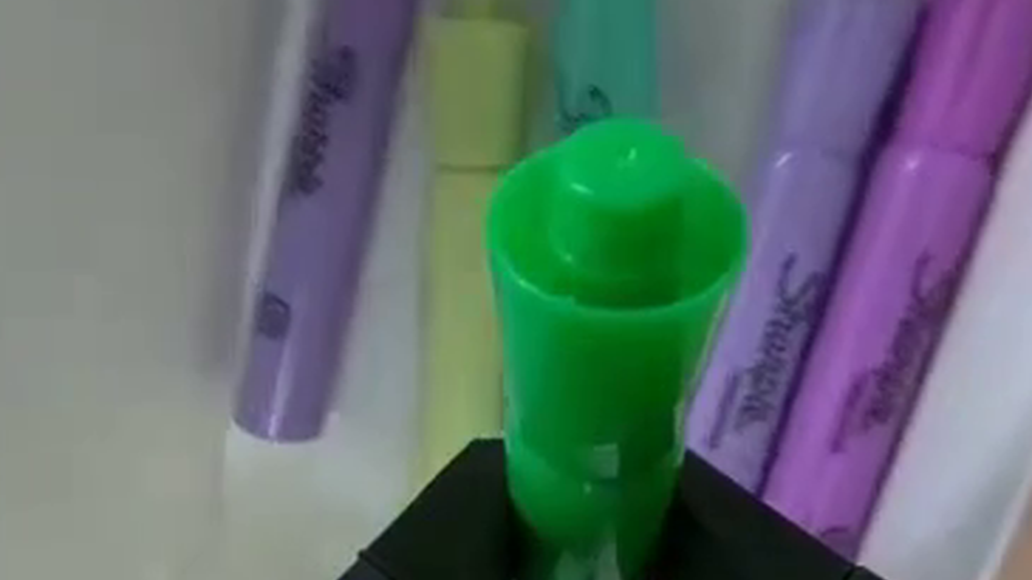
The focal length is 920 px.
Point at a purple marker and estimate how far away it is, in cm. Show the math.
Pixel: (312, 199)
Endpoints: (297, 116), (389, 134)
Apparent size = sqrt((389 - 297)**2 + (134 - 116)**2) = 94 px
True size ~ 1.6 cm
Distance from the camera = focal length * true size / apparent size = 920 * 1.6 / 94 = 15.7 cm
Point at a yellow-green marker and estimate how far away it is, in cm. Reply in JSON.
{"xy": [476, 43], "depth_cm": 14.3}
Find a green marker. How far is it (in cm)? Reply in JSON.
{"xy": [620, 224], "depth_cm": 6.2}
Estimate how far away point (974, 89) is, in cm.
13.0
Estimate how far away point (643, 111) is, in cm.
14.1
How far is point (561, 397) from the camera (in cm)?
7.2
